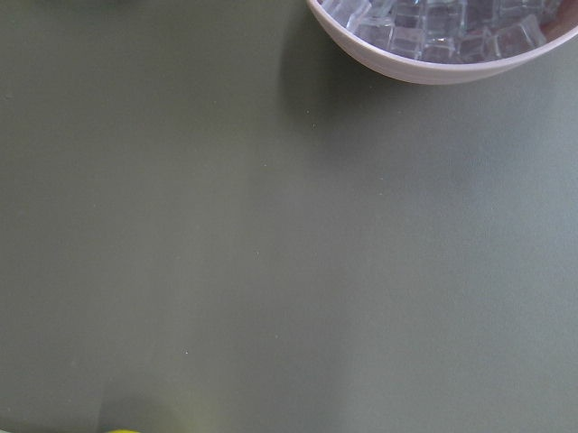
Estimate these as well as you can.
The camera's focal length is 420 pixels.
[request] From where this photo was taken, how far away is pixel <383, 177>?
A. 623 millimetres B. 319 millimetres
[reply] B
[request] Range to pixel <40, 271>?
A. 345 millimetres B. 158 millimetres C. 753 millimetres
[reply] A
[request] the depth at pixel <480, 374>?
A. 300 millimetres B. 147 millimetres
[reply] A
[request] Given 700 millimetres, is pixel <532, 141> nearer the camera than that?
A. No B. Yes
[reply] B
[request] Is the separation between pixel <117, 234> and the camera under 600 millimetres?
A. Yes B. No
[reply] A
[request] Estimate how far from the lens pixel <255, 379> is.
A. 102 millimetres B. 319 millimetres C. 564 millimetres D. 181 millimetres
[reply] B
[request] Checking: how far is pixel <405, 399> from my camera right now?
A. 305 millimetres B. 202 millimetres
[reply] A
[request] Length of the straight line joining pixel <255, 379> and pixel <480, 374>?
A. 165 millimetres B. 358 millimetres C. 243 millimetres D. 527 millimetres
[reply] A
